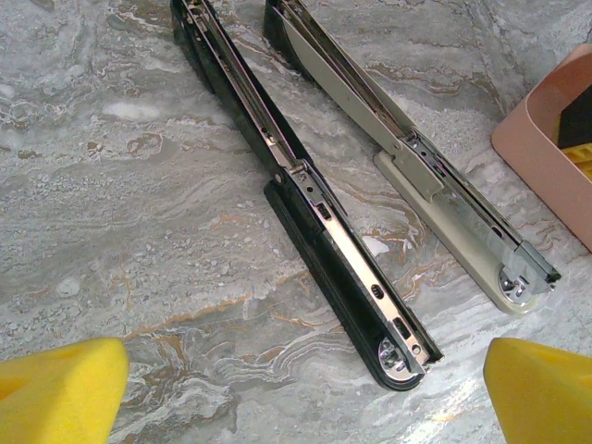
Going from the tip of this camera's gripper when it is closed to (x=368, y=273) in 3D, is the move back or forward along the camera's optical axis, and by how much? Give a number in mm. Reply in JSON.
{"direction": "forward", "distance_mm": 114}

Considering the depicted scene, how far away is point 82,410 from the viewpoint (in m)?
0.076

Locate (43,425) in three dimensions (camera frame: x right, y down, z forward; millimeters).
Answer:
(-47, 37, 66)

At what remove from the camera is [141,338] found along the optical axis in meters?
0.193

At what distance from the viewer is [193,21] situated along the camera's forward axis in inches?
9.08

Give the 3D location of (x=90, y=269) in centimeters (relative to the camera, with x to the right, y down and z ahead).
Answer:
(-11.5, 2.6, 19.8)

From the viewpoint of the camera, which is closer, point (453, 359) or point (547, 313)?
point (453, 359)

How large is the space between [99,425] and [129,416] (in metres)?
0.118

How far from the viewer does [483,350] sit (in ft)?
0.793

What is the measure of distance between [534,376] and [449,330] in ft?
0.581

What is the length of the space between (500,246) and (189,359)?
203 mm

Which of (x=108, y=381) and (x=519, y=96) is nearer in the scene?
(x=108, y=381)

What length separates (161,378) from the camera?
0.190 m

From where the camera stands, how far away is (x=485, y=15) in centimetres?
35.5

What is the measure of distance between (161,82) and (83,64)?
4.9cm

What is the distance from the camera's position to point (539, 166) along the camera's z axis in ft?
0.909

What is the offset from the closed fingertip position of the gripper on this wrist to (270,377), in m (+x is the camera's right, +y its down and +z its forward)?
(-0.018, 0.052, 0.111)

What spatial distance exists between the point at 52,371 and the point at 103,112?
19.9 centimetres

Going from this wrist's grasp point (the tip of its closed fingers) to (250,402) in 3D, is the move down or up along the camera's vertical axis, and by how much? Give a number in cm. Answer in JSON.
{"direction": "down", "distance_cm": 6.3}

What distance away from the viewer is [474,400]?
229 millimetres

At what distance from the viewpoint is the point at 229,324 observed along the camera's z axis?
207mm

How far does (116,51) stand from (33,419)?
0.246 metres

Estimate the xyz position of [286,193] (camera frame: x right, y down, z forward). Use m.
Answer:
(-0.009, -0.018, 0.223)

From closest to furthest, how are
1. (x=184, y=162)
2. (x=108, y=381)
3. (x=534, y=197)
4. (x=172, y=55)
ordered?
(x=108, y=381), (x=184, y=162), (x=172, y=55), (x=534, y=197)

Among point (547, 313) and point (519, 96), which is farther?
point (519, 96)

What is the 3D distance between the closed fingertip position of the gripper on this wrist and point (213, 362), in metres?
0.124

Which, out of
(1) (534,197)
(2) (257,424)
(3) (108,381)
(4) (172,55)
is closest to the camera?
(3) (108,381)
